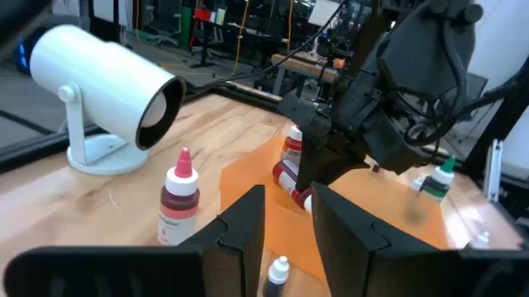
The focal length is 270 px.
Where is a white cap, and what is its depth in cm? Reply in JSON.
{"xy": [278, 271], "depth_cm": 24.0}
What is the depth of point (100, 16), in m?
3.61
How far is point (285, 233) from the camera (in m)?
0.29
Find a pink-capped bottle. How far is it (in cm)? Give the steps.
Location: (180, 193)
Endpoints: (161, 195), (199, 198)
Span in pixels = √((199 - 161)² + (198 - 195)²) = 38 px
Physical span ≈ 3.2 cm
Distance = focal length × physical span / span in pixels = 270 × 3.2 / 38 = 22.7 cm
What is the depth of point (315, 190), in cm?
10.0
